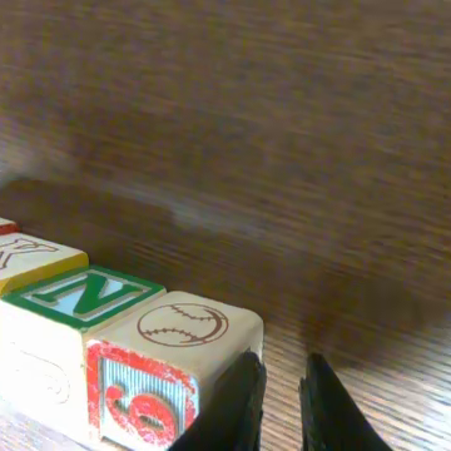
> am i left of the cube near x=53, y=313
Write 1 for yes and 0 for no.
0
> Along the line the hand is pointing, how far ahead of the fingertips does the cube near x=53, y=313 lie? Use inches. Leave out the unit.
0.2
